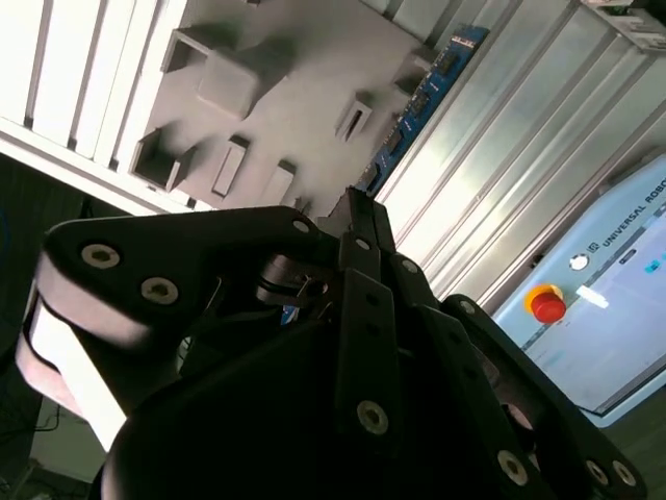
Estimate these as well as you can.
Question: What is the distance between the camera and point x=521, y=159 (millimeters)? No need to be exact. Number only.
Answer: 370

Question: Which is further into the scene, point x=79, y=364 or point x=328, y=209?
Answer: point x=328, y=209

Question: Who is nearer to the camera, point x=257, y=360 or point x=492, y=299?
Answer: point x=257, y=360

